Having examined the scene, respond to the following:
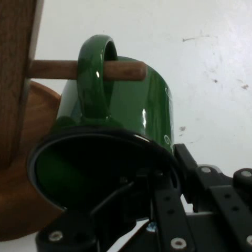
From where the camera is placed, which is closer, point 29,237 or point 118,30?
point 29,237

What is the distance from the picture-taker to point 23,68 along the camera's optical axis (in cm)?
16.4

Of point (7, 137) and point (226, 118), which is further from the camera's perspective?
point (226, 118)

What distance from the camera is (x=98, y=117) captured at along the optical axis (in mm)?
152

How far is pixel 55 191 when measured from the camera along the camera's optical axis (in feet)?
0.650

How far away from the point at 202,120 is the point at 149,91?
21.8 cm

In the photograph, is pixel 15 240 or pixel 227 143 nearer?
pixel 15 240

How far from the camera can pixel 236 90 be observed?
17.09 inches

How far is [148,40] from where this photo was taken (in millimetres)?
413

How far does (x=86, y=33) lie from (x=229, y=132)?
0.212 m

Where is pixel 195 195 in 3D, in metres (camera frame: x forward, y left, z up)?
(0.152, -0.033, -0.033)

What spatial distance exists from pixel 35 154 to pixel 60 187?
0.045m

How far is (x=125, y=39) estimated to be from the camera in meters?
0.397

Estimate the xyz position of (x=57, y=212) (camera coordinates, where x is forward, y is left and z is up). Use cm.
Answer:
(26.5, 5.8, -7.2)

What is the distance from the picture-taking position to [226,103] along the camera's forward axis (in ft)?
1.364

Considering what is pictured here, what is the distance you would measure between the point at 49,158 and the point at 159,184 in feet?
0.277

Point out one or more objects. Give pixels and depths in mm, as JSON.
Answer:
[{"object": "post", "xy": [1, 78], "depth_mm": 168}, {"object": "low peg", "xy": [125, 69], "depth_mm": 162}]

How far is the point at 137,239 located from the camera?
110 mm
